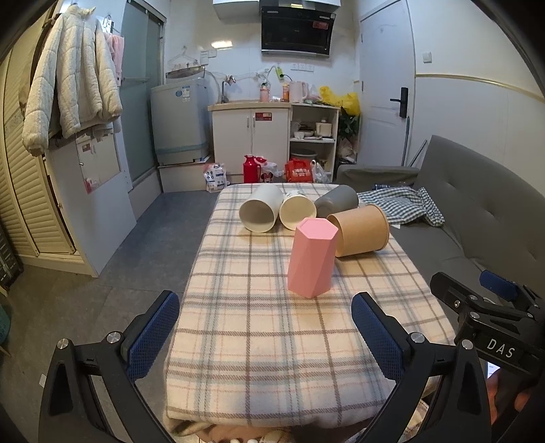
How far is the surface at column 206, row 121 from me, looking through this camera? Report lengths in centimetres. Approx. 174.3 cm
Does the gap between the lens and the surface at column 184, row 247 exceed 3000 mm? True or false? False
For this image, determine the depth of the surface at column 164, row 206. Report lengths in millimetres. Approx. 1661 mm
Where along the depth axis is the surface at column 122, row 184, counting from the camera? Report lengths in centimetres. Approx. 121.4 cm
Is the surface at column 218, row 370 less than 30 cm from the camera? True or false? True
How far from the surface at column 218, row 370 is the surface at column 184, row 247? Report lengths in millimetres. Approx. 1109 mm
